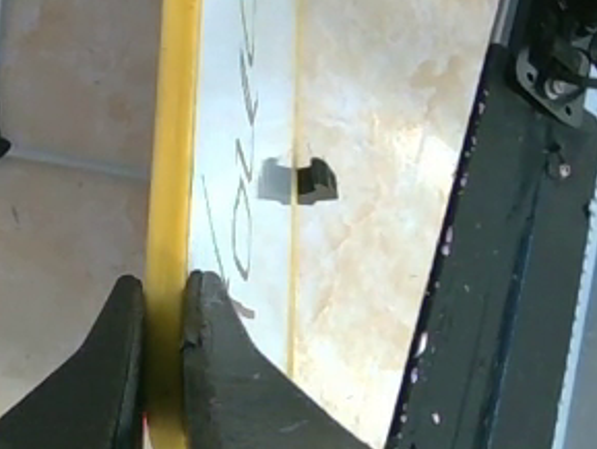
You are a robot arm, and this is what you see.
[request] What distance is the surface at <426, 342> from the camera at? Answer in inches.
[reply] 20
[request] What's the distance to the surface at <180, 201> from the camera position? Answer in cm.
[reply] 14
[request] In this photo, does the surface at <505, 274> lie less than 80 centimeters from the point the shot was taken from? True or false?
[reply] True
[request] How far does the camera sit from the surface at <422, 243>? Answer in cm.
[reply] 52
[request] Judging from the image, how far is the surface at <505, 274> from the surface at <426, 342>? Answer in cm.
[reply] 8
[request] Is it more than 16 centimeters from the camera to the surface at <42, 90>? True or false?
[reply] True
